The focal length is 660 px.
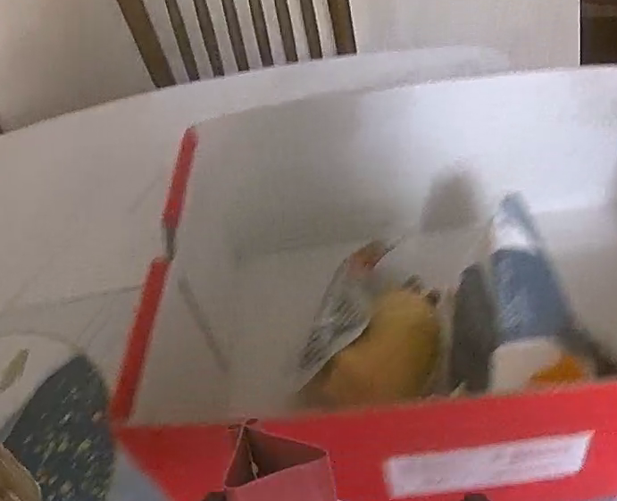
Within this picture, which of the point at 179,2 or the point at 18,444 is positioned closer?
the point at 18,444

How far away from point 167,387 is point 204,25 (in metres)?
1.05

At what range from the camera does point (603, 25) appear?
1.95 meters

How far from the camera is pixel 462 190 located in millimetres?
391

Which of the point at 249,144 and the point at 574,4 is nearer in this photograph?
the point at 249,144

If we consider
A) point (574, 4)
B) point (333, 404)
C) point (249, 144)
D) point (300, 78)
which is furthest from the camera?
point (574, 4)

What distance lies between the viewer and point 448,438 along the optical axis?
21.8 cm

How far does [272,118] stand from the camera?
362mm

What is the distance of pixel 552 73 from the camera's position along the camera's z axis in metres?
0.34

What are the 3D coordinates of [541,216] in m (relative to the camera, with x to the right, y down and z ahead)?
(0.143, -0.024, 0.396)

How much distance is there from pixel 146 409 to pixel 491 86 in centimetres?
24.1

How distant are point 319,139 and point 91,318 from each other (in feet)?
0.64

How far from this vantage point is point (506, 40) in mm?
1229

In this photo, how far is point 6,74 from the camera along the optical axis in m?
1.27

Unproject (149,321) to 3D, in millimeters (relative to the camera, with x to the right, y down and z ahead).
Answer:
(-66, 28, 271)

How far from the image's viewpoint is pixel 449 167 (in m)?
0.38

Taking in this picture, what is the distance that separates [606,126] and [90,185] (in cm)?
40.9

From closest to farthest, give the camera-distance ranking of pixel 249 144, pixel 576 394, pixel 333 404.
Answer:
pixel 576 394 → pixel 333 404 → pixel 249 144

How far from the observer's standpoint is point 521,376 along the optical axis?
230 millimetres

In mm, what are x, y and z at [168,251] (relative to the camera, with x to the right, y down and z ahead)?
(-65, 0, 305)

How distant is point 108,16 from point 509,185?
1.04m

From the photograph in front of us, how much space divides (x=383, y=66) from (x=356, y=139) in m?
0.24

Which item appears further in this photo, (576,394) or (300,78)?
(300,78)
